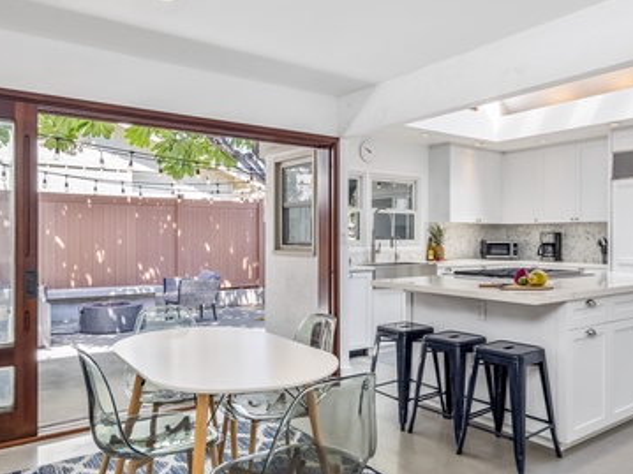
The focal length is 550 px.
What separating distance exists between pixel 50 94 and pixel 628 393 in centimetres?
416

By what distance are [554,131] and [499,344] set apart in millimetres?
3730

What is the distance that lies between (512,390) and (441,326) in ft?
3.30

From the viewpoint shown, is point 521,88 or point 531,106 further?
point 531,106

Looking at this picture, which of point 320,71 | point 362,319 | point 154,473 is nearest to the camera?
point 154,473

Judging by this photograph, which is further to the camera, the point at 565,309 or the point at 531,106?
the point at 531,106

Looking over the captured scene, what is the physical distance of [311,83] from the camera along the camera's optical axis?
4539mm

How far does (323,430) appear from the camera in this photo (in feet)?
6.42

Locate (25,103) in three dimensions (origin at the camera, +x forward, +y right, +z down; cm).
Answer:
(354, -176, -80)

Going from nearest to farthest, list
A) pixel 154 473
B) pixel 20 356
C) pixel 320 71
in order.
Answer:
pixel 154 473, pixel 20 356, pixel 320 71

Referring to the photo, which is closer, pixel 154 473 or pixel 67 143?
pixel 154 473

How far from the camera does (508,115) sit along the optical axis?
21.6 feet

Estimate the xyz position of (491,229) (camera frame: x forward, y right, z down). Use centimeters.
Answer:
(774, 252, -9)

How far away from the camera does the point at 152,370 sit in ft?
6.71

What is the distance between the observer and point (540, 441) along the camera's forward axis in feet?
10.4

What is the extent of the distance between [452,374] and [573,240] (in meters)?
4.21

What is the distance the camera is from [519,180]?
7.16 meters

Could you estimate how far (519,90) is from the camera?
3414 millimetres

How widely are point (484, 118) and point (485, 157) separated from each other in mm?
803

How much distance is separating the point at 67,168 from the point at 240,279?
13.0ft

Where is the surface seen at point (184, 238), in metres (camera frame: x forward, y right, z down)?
(11.29, -2.63, 0.06)

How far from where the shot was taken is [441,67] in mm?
3916

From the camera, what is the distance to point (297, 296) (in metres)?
5.36
